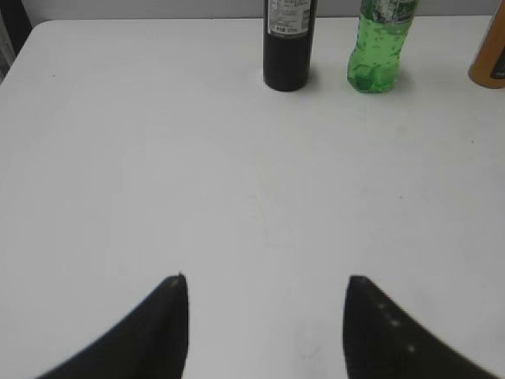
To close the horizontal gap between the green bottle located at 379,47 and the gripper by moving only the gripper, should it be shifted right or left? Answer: right
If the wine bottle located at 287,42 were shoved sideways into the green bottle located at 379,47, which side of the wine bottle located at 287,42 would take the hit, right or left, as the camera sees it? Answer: right
